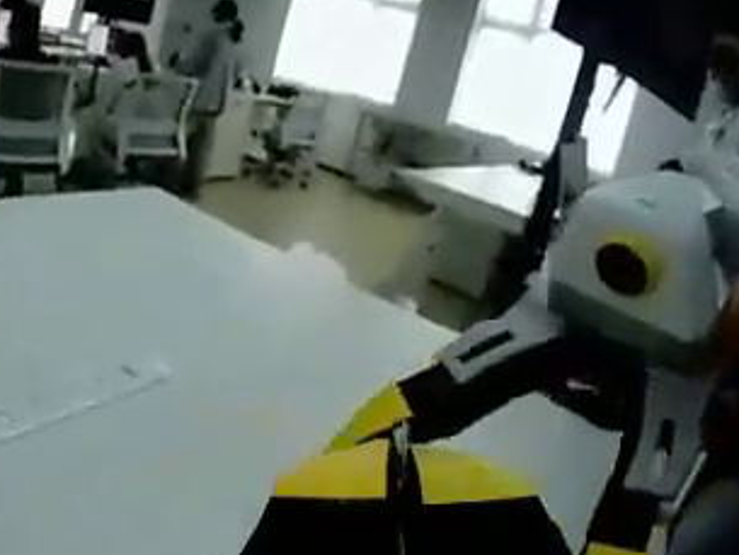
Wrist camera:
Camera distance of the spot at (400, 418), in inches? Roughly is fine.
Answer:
8 in.
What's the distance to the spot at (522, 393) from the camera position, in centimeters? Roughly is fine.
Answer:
22 cm.
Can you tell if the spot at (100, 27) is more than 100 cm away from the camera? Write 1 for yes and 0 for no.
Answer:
1
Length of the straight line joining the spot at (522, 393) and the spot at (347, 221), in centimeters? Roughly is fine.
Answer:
392 cm.
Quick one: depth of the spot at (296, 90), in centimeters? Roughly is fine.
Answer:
474 cm.
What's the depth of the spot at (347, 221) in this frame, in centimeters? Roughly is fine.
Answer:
410 cm.
